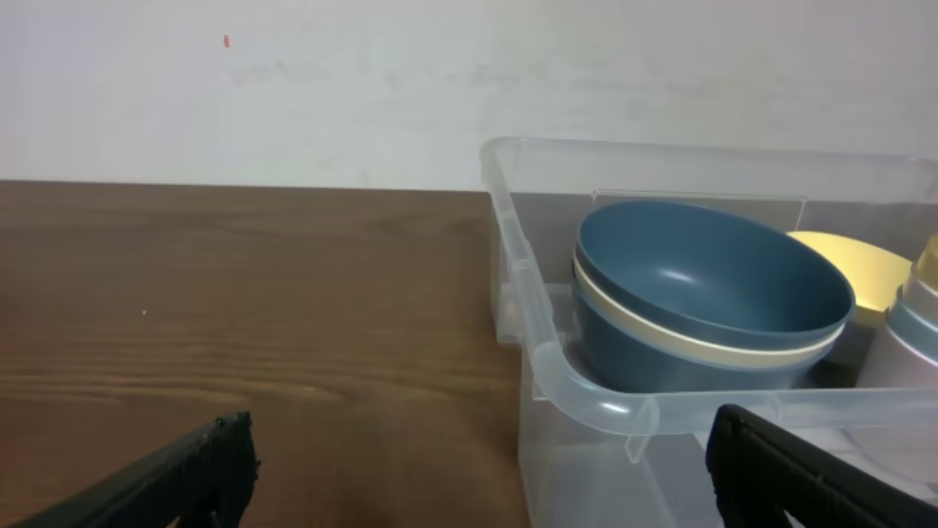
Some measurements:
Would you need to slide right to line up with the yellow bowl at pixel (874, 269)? Yes.
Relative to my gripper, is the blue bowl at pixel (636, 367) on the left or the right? Right.
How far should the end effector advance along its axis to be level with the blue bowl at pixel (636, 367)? 0.153 meters.
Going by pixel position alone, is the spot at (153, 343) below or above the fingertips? Above.
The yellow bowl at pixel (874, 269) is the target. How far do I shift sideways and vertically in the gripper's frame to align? Right 0.323 meters, then down 0.097 meters.
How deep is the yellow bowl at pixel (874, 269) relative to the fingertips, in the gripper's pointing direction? 0.268 meters.
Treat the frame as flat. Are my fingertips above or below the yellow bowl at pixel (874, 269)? Below.
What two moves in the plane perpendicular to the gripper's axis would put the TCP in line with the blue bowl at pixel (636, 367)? Right 0.097 meters, then down 0.104 meters.
